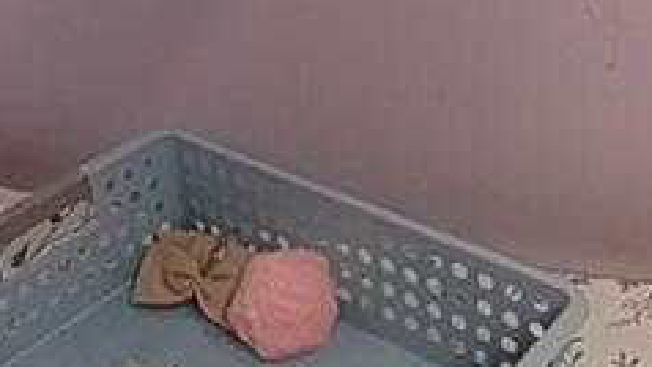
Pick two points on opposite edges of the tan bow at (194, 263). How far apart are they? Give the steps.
Actual size ≈ 4.3 cm
Edges: (184, 302), (202, 233)
Size in the image = sqrt((202 - 184)^2 + (302 - 233)^2) = 71 px
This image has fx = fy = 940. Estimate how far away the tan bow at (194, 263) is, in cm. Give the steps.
Depth = focal length * actual size / size in the image = 940 * 4.3 / 71 = 56.9 cm
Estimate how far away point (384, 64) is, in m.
0.590
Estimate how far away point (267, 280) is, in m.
0.484
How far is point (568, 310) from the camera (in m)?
0.387
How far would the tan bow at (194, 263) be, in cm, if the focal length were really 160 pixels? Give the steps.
Depth = focal length * actual size / size in the image = 160 * 4.3 / 71 = 9.7 cm
